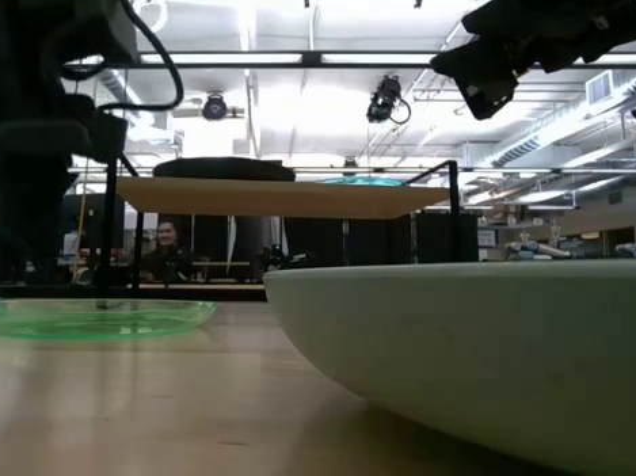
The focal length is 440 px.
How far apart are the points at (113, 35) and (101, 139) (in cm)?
8.1
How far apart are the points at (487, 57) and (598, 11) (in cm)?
8.0
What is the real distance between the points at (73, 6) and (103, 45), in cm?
3.1
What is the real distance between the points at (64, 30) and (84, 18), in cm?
1.8
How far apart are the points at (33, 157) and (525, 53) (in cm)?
38.4
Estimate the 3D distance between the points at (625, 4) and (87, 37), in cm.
38.5
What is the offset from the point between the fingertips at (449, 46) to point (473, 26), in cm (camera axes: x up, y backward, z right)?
0.3, 2.4, 0.6
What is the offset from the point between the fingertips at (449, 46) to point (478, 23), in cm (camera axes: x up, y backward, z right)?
0.5, 2.4, 0.8
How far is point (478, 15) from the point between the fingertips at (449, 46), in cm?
2.7
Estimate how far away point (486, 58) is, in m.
0.346
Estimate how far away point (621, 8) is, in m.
0.313
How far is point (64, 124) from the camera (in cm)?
27.9
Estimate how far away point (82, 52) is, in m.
0.333
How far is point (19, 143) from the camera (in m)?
0.263
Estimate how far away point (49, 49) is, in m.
0.341
